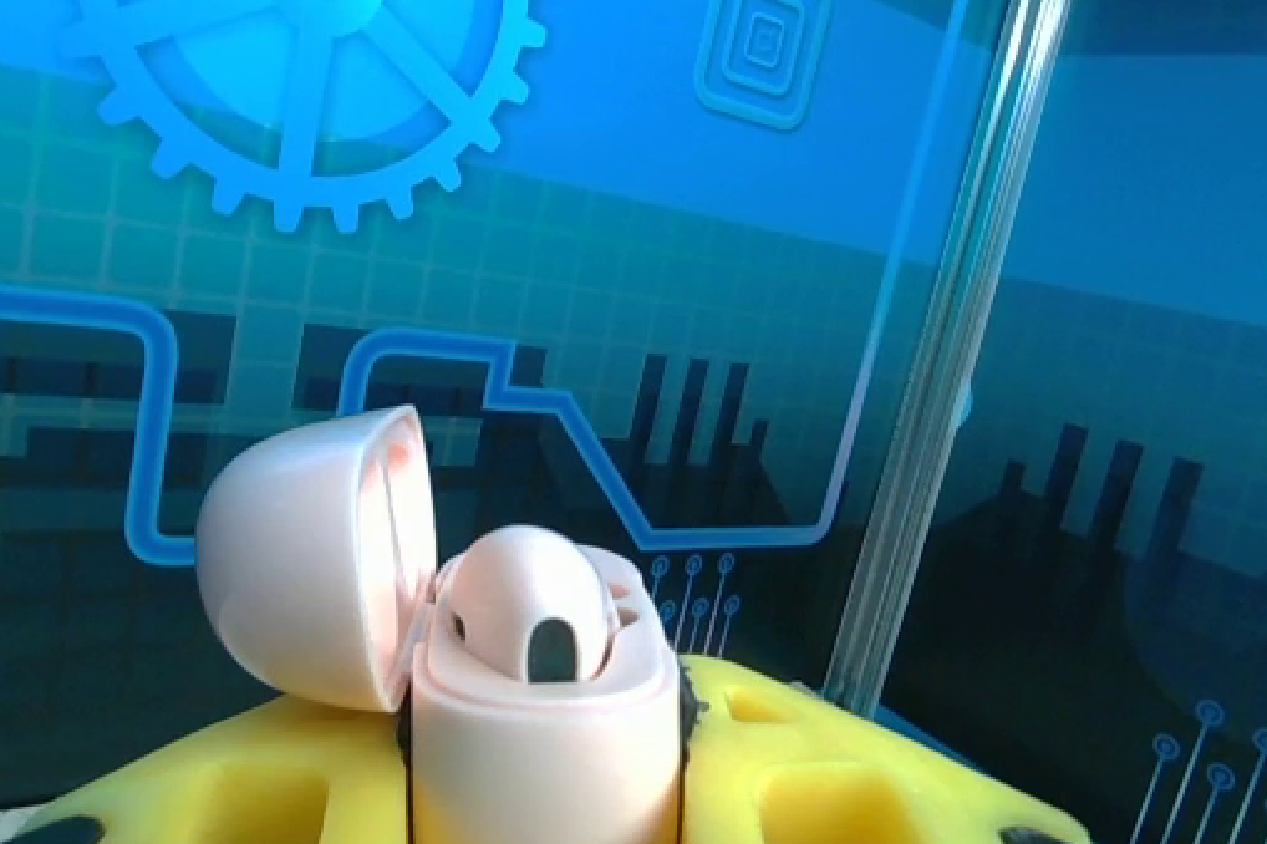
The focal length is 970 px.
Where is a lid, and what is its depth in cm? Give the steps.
Position in the image: (314, 531)
Opposite edges: (316, 424), (316, 700)
Span in pixels = 700 - 424 = 276 px
True span: about 2.1 cm
Depth = focal length * true span / span in pixels = 970 * 2.1 / 276 = 7.4 cm
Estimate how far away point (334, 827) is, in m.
0.061
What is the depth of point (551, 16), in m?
0.613
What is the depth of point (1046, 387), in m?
0.807
